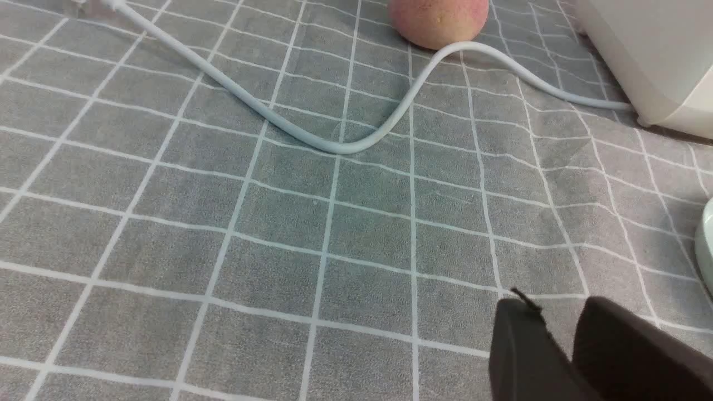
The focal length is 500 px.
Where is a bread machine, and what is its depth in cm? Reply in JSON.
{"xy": [658, 55], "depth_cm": 41.6}
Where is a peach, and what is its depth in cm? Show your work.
Pixel: (437, 19)
Endpoints: (392, 25), (484, 25)
Apparent size = 484 - 392 = 92 px
True size ~ 7.3 cm
Distance = focal length * true size / apparent size = 500 * 7.3 / 92 = 39.7 cm
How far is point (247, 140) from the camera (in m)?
0.285
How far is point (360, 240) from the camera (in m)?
0.260
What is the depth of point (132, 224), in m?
0.223
